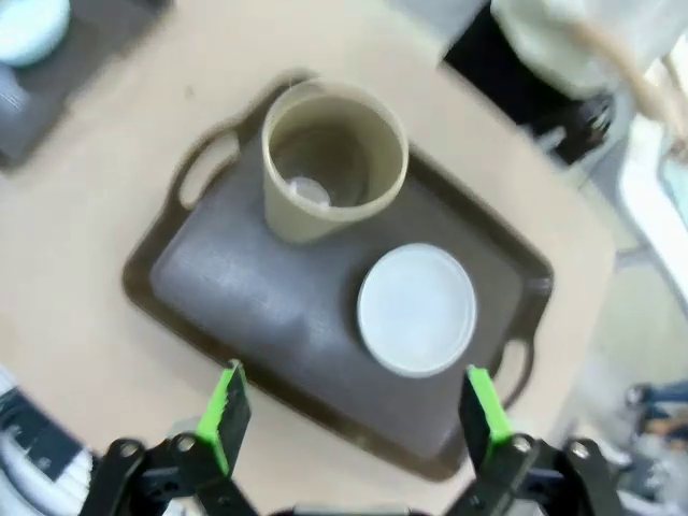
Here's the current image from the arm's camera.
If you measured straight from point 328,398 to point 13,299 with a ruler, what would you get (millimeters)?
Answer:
338 mm.
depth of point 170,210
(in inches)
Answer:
12.9 in.
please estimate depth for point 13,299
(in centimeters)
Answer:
28.6 cm.
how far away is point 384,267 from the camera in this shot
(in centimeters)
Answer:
34.2 cm.
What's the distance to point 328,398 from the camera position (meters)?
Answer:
0.360 m.
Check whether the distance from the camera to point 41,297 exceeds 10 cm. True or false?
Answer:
True.
